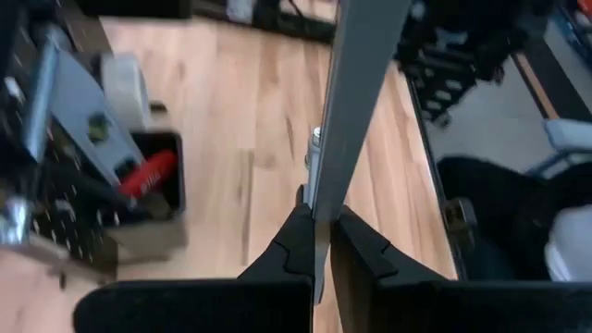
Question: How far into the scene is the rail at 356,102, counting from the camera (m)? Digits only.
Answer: 0.062

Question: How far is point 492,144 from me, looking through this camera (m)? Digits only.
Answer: 2.066

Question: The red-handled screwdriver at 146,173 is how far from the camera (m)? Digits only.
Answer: 0.289

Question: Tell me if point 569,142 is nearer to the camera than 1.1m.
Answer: yep

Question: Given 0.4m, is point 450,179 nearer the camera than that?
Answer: nope

